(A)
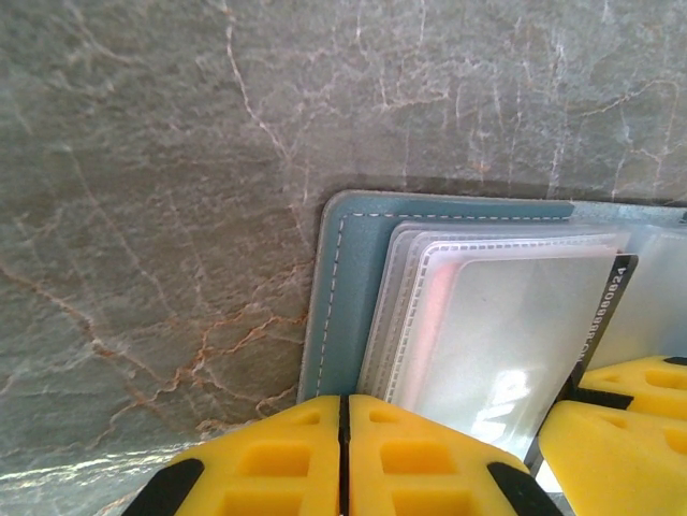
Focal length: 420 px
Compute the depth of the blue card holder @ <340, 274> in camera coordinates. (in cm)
7.9 cm

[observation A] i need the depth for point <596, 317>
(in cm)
10.0 cm

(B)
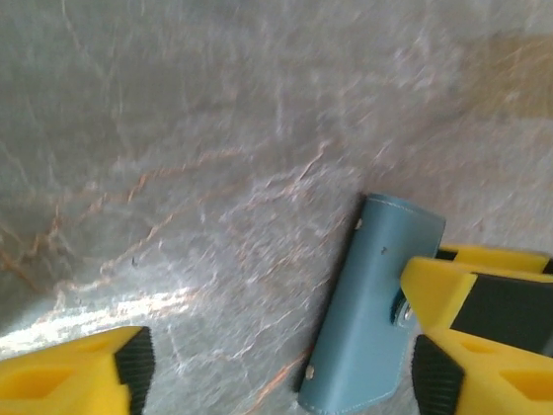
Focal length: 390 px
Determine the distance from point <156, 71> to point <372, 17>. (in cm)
10.2 cm

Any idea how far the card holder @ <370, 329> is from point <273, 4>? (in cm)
14.7 cm

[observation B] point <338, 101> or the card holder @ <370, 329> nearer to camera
point <338, 101>

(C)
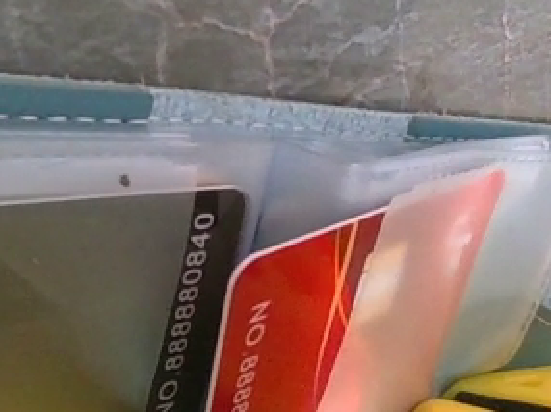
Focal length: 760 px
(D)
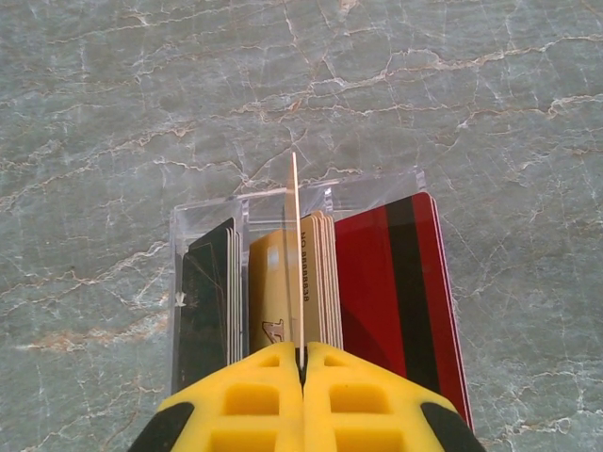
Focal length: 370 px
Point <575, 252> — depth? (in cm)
17.7 cm

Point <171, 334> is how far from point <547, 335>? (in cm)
18.0 cm

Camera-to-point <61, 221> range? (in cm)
20.9 cm

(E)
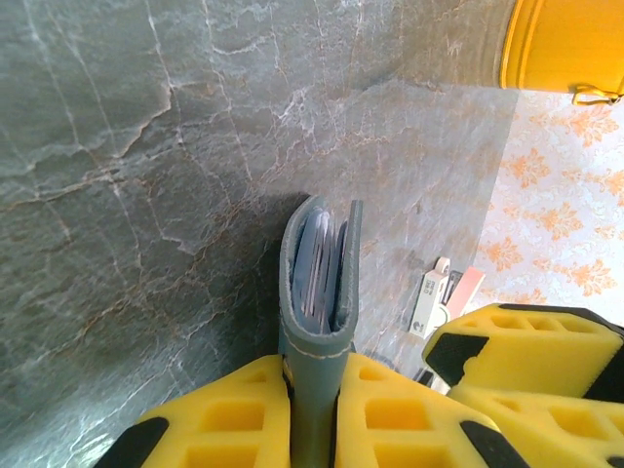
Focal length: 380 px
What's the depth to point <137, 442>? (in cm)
5.7 cm

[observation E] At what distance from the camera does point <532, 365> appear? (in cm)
13.1 cm

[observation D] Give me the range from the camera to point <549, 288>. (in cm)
17.3 cm

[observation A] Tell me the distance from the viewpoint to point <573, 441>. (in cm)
10.3 cm

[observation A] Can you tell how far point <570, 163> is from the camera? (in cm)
9.3 cm

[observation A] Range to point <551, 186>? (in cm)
9.3 cm

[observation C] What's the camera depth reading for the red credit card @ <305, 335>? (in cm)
9.1 cm

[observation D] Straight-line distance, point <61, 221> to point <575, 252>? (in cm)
27.3 cm

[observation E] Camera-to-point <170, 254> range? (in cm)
9.5 cm

